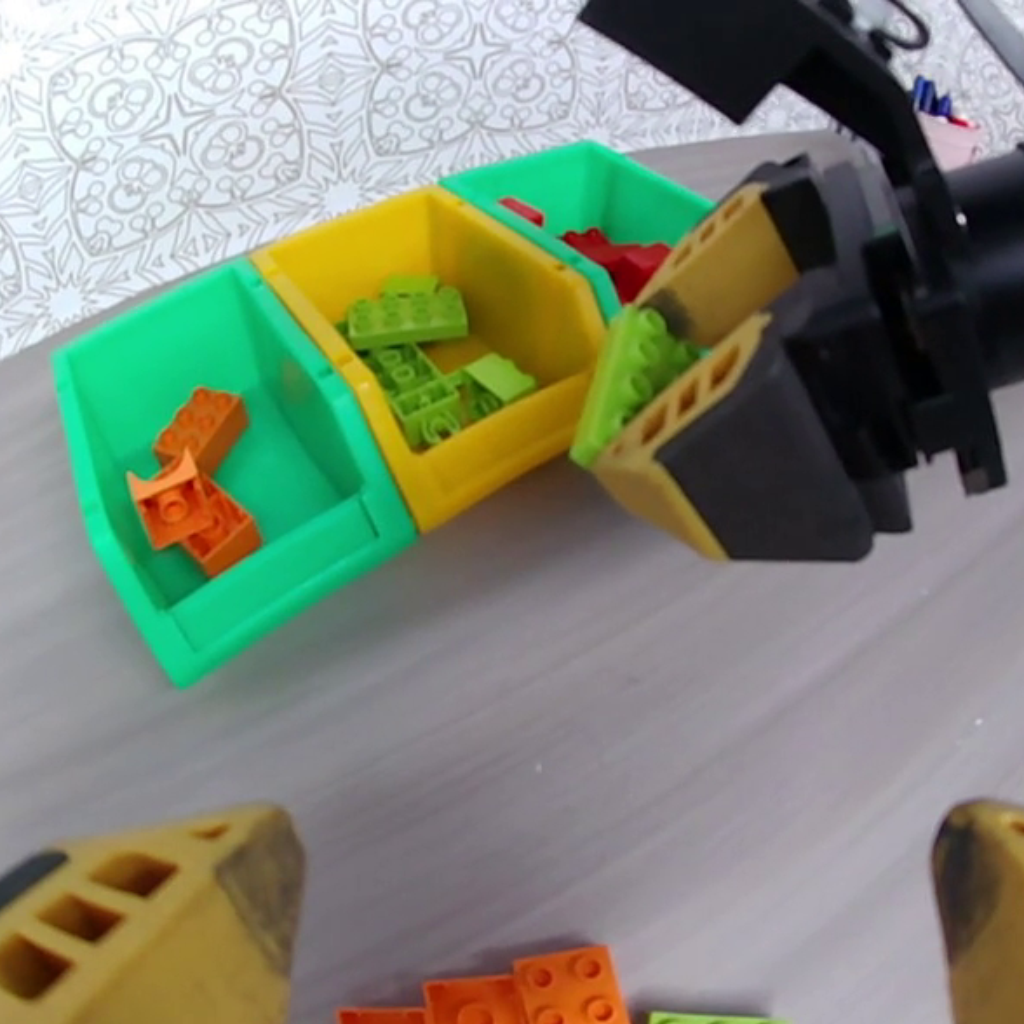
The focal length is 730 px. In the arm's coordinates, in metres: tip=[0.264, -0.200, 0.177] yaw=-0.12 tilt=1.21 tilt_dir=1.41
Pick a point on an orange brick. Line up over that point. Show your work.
Orange brick: pixel (572, 998)
Where the gripper would land: (561, 959)
Gap right in the image: about 0.004 m
Gap up in the image: about -0.015 m
Image right, in the arm's axes = (cos(yaw), sin(yaw)) = (cos(-0.12), sin(-0.12)) = (0.993, -0.120)
Image up, in the arm's axes = (-sin(yaw), cos(yaw)) = (0.120, 0.993)
Move = gap right * image right + gap up * image up = 0.004 * (0.993, -0.120) + (-0.015) * (0.120, 0.993) = (0.002, -0.015) m
Target = tip + move = (0.264, -0.200) + (0.002, -0.015) = (0.266, -0.215) m
Length of the move = sqrt(0.002^2 + (-0.015)^2) = 0.015 m
Lined up to begin with (within 0.02 m)? 0.015 < 0.02, so yes
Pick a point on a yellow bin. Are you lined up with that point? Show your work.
Yellow bin: pixel (533, 310)
Where the gripper would land: (561, 959)
Gap right in the image: about -0.025 m
Gap up in the image: about 0.287 m
Image right, in the arm's axes = (cos(yaw), sin(yaw)) = (cos(-0.12), sin(-0.12)) = (0.993, -0.120)
Image up, in the arm's axes = (-sin(yaw), cos(yaw)) = (0.120, 0.993)
Move = gap right * image right + gap up * image up = -0.025 * (0.993, -0.120) + 0.287 * (0.120, 0.993) = (0.010, 0.288) m
Target = tip + move = (0.264, -0.200) + (0.010, 0.288) = (0.274, 0.088) m
Length of the move = sqrt(0.010^2 + 0.288^2) = 0.288 m
Lined up (within 0.02 m)? 0.288 >= 0.02, so no
